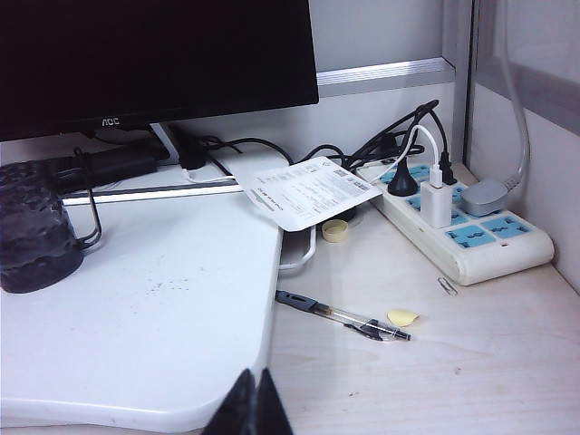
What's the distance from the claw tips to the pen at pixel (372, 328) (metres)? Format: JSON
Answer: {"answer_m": 0.280}
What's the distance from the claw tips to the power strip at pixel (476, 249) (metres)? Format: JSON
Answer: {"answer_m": 0.348}
